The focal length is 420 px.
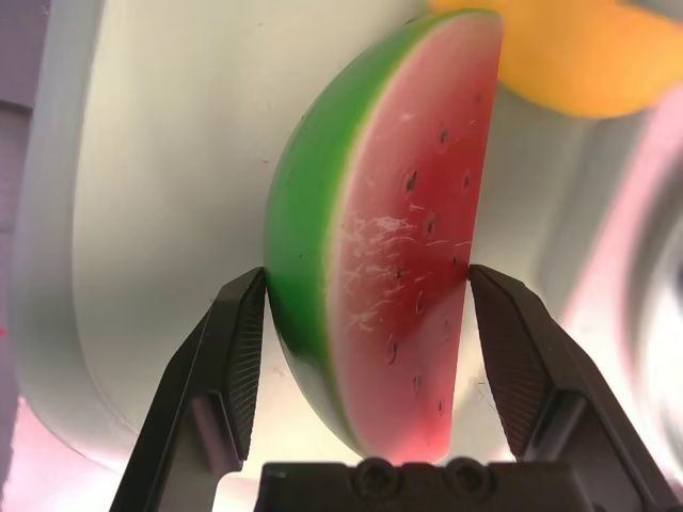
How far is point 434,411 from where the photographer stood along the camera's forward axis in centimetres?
14.0

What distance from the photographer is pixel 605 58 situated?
135mm

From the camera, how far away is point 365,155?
93 millimetres

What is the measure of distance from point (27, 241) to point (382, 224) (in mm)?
133

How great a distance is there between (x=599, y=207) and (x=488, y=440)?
118 millimetres

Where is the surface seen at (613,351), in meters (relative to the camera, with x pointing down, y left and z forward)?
(0.044, -0.128, 0.192)

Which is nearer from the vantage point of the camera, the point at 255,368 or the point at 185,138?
the point at 255,368

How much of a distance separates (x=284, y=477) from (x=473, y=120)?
10.6 cm

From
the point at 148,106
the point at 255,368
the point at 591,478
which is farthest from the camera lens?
the point at 148,106

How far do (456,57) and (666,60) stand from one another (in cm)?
8.3

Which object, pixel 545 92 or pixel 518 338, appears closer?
pixel 518 338

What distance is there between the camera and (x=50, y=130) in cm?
14.3

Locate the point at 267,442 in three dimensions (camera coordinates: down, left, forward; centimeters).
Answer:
(8.7, 3.2, 19.5)

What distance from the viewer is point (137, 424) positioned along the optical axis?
0.19 metres

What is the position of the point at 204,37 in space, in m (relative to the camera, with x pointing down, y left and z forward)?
(-0.082, 0.049, 0.157)

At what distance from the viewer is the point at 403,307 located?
0.11 m

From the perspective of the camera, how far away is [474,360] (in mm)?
189

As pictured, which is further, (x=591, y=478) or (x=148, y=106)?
(x=148, y=106)

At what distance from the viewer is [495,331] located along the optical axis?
115 mm

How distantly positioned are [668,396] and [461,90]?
175 millimetres

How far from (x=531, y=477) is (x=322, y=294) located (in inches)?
2.05

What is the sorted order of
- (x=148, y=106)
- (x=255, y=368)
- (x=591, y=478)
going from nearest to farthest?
(x=591, y=478), (x=255, y=368), (x=148, y=106)

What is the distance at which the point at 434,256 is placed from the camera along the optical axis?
0.398 ft
